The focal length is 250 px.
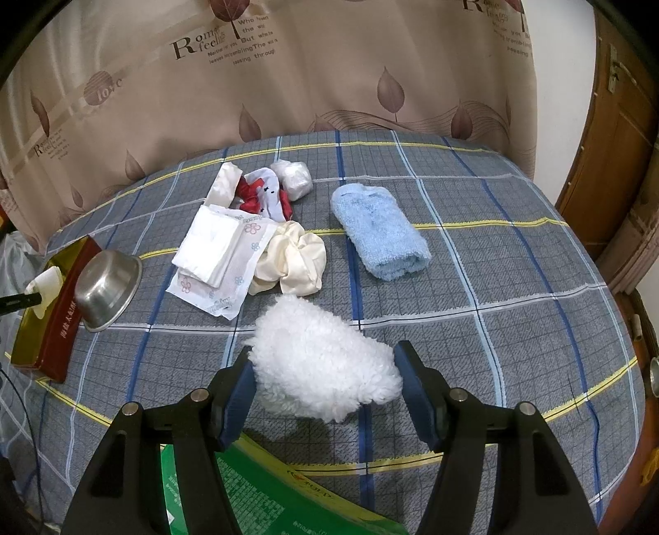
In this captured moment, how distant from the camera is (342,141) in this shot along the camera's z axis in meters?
0.396

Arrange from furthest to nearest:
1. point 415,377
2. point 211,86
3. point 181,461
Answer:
1. point 211,86
2. point 415,377
3. point 181,461

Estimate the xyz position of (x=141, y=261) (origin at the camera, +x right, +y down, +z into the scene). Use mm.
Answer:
(-257, -24, 281)

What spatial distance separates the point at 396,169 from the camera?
0.344 m

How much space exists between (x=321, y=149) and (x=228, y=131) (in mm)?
194

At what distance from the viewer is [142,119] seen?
1.077ft

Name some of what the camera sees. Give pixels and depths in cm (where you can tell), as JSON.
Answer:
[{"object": "grey plaid cloth", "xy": [473, 264], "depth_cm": 22.6}, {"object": "steel bowl", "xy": [108, 290]}, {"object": "red-and-white sock", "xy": [265, 196], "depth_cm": 27.5}, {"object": "fluffy white cloth", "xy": [321, 371], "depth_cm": 10.0}, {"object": "cream scrunchie", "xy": [296, 264], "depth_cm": 20.1}, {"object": "folded blue towel", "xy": [379, 231], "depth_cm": 21.7}]

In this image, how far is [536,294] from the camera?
0.633ft

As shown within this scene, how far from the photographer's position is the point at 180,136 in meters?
0.383

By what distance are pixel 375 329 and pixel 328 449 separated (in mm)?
99

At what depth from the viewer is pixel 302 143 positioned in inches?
15.77

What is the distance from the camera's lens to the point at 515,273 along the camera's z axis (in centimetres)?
21.2

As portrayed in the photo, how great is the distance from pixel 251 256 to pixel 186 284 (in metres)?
0.069

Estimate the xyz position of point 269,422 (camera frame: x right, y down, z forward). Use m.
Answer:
(-0.041, 0.101, 0.156)

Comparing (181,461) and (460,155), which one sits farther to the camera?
(460,155)

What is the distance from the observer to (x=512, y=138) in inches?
13.47

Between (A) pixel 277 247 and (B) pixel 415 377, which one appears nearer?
(B) pixel 415 377

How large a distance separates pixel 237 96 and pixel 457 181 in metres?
0.397
